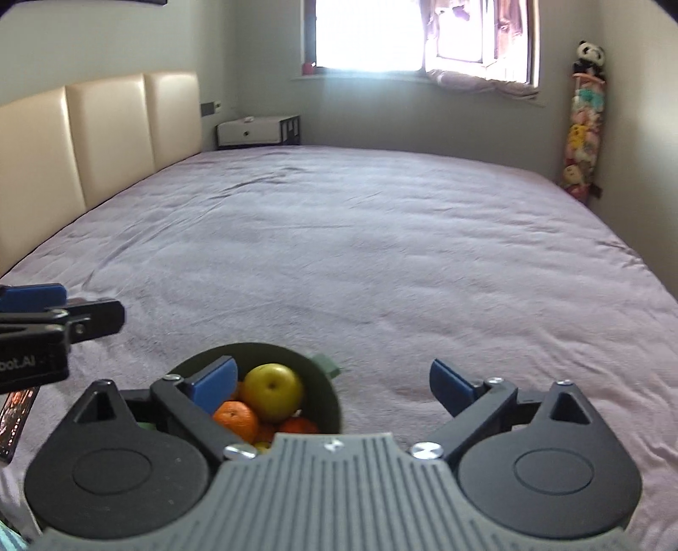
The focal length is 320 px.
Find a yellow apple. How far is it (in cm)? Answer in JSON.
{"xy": [273, 390], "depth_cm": 27.9}
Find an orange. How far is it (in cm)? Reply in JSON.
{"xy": [235, 420], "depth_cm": 24.8}
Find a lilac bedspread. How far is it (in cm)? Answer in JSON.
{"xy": [382, 254], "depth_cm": 62.1}
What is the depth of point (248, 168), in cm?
123.4
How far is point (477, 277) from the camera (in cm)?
54.9
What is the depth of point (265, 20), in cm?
172.1
